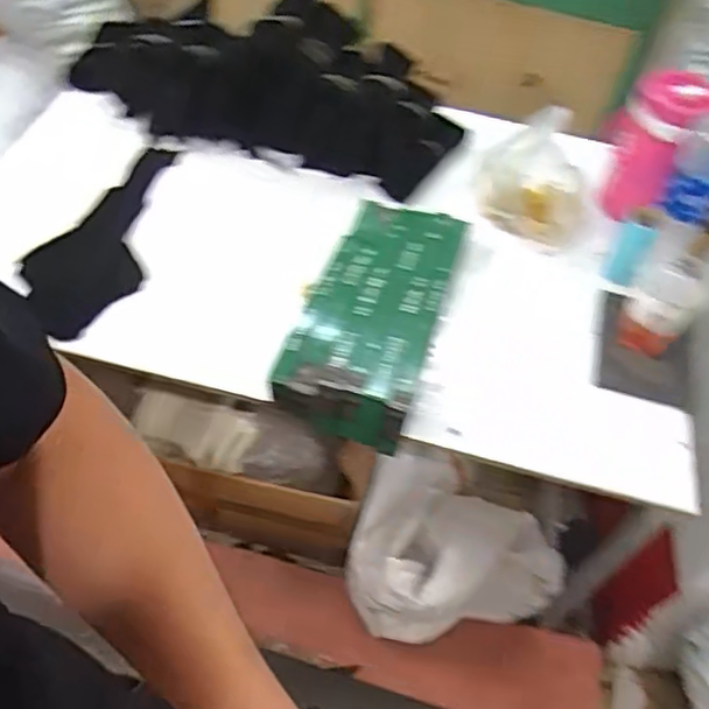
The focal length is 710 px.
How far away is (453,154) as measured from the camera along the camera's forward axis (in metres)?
1.313

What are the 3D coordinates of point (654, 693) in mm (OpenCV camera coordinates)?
(646, 728, 1518)

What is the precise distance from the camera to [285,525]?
60.27 inches

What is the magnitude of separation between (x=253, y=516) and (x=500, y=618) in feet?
1.851

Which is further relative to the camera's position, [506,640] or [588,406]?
[506,640]

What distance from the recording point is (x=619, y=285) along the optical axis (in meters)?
1.151

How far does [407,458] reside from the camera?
1548mm

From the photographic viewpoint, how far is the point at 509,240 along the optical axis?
1.251 metres

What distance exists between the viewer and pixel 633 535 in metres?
1.123

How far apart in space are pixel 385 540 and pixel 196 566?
40.52 inches

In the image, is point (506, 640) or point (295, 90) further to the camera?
point (506, 640)

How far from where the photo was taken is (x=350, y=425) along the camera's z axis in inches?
38.68

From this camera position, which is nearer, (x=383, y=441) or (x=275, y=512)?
(x=383, y=441)

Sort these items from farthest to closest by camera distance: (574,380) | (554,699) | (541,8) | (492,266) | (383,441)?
1. (541,8)
2. (554,699)
3. (492,266)
4. (574,380)
5. (383,441)

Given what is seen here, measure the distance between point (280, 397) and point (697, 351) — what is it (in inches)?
23.88

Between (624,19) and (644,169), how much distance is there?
2.999ft

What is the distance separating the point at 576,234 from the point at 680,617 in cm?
73.0

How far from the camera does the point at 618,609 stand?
4.634ft

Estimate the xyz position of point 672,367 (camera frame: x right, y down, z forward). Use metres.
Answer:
(0.474, 0.020, 1.054)

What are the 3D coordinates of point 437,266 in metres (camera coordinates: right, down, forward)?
(0.132, -0.140, 1.119)

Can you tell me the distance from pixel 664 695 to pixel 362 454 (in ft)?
2.835

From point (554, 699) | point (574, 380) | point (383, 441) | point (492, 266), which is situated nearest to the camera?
point (383, 441)

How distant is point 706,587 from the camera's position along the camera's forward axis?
3.994 ft
